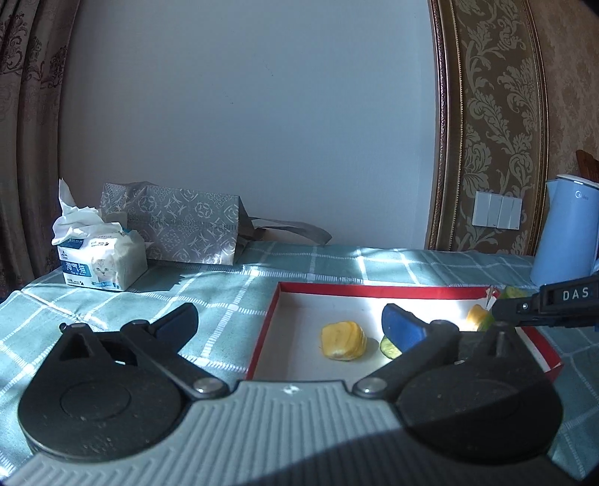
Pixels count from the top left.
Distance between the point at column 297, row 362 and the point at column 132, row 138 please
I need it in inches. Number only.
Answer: 31.9
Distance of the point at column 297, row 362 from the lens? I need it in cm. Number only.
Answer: 25.1
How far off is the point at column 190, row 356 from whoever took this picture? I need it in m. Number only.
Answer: 0.251
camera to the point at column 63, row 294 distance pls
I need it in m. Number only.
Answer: 0.319
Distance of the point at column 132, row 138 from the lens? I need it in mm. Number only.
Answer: 728
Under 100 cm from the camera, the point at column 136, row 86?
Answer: yes
